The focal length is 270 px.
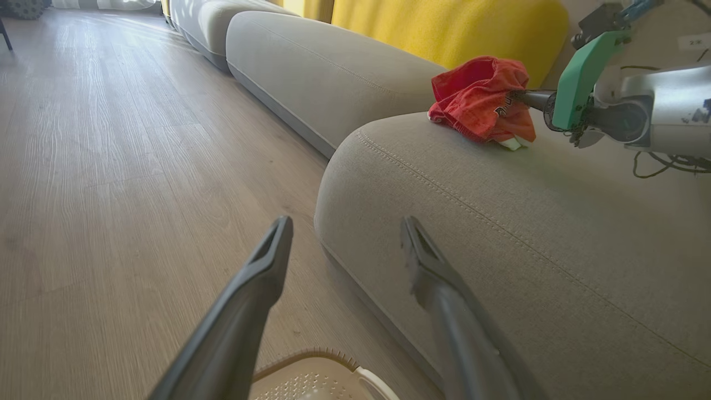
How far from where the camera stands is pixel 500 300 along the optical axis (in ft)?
0.976

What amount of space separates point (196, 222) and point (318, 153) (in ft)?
1.654

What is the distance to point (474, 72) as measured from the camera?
14.90 inches

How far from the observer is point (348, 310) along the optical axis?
0.546m

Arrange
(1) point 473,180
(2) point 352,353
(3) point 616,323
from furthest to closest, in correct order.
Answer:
(2) point 352,353 > (1) point 473,180 > (3) point 616,323

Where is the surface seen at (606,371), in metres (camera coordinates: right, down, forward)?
(0.243, 0.173, 0.242)

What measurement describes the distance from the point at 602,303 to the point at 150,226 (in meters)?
0.800

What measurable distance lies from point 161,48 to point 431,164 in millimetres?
2150

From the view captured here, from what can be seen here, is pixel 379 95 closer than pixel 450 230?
No

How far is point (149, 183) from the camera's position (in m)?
0.725

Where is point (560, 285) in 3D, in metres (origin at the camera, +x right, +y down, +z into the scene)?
(0.213, 0.097, 0.271)

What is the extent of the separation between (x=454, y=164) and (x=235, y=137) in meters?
0.878

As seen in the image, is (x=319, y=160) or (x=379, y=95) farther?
(x=319, y=160)

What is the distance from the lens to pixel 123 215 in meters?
0.623

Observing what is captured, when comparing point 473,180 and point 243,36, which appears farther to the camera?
point 243,36

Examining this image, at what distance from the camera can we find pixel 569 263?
27.6 centimetres

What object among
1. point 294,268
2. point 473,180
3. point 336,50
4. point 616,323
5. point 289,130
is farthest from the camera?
point 289,130

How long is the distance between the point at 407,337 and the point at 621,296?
266mm

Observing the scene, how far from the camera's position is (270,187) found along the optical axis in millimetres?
815

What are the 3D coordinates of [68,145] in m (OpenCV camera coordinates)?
(-0.863, -0.138, 0.783)

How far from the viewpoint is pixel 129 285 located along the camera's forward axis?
1.628 feet

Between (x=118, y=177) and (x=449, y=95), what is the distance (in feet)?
2.802

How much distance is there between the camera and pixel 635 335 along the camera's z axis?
238mm
